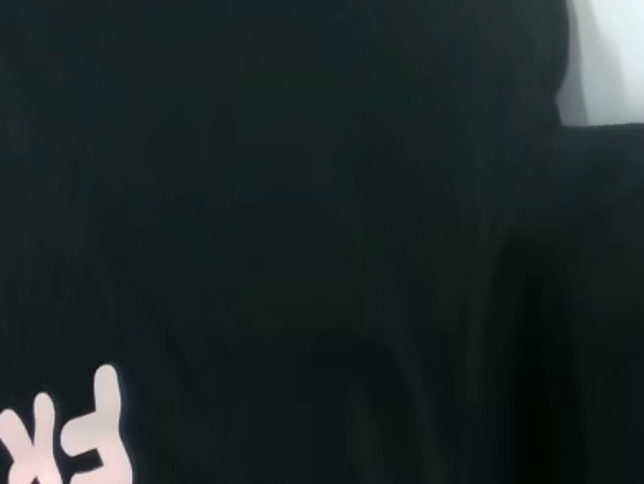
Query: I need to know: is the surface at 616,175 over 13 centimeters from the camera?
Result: yes
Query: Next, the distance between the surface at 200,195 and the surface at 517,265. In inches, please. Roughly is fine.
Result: 5 inches
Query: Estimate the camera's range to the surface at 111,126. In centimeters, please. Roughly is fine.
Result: 37 centimeters
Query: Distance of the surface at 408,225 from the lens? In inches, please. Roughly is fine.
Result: 11 inches
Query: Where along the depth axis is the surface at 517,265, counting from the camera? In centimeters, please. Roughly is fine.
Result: 25 centimeters
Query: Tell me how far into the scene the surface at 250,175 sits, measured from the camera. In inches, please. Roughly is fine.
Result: 13 inches
